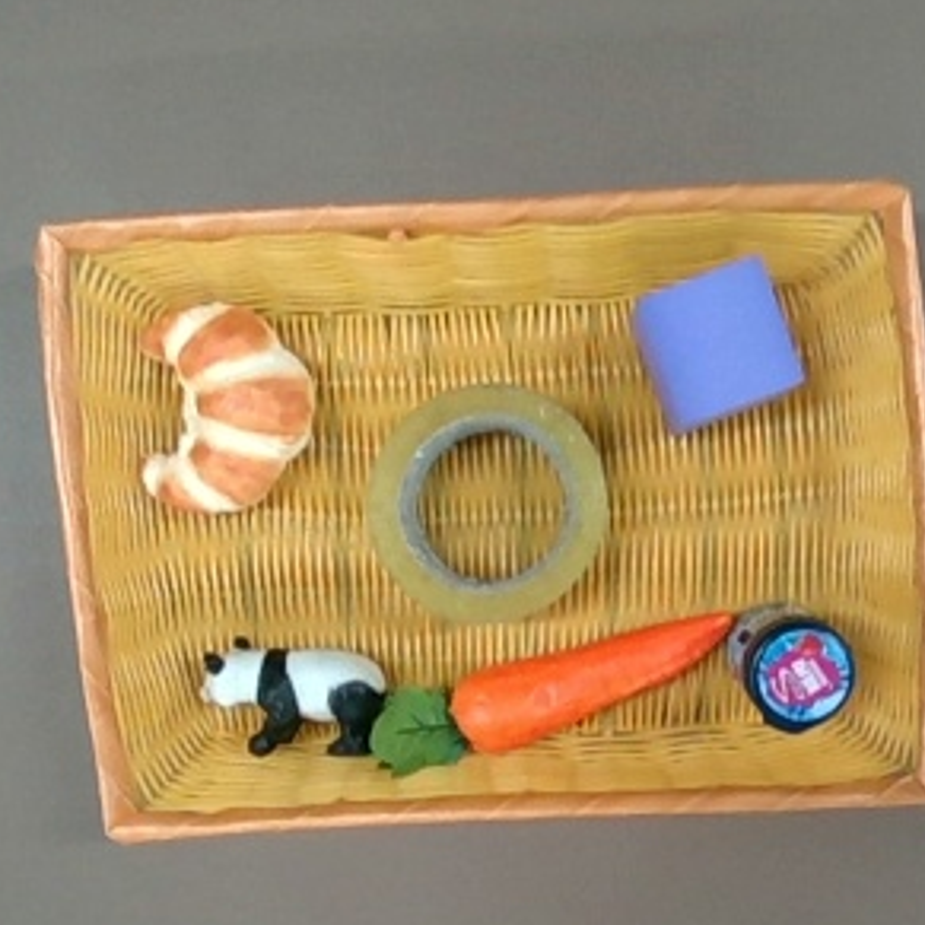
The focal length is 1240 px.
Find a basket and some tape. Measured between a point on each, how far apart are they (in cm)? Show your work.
Basket: at (802, 503), depth ≈ 61.4 cm
Tape: at (449, 421), depth ≈ 57.5 cm
Difference in the image plane ≈ 17.5 cm
Depth difference = 61.4 − 57.5 = 3.9 cm
Total distance = √(difference in the image plane² + depth difference²) = √(17.5² + 3.9²) = 17.9 cm
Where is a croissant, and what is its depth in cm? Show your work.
Pixel: (246, 383)
Edge pixels: (225, 306), (230, 509)
Span in pixels = √((230 − 225)² + (509 − 306)²) = 203 px
Physical span ≈ 9.5 cm
Depth = focal length × physical span / span in pixels = 1240 × 9.5 / 203 = 58.0 cm
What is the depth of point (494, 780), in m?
0.589
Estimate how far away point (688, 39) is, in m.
0.601
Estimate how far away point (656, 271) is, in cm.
58.9
